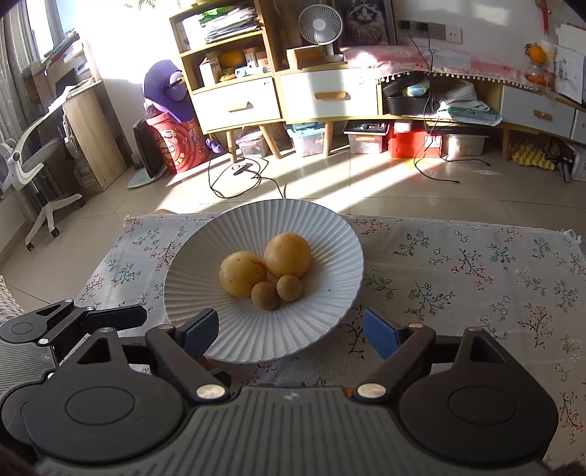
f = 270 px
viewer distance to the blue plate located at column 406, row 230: Blue plate not visible.
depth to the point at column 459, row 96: 806mm.
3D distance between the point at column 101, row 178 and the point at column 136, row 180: 347mm.
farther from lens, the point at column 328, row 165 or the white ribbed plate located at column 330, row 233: The point at column 328, row 165.
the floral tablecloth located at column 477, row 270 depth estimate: 256mm.
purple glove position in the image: Not in frame.
